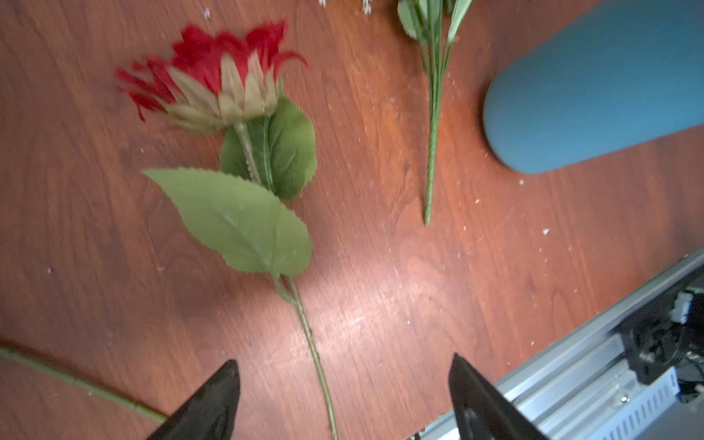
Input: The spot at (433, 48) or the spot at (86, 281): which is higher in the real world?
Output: spot at (433, 48)
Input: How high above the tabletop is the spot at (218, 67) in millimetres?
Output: 66
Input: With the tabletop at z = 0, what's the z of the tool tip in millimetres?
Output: 99
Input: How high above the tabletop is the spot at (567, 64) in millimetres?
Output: 76
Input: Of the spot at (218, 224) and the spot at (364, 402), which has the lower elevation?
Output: spot at (364, 402)
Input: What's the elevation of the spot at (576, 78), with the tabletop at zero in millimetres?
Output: 79
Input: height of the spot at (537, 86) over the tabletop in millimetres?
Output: 56
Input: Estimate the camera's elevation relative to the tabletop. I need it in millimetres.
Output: 192
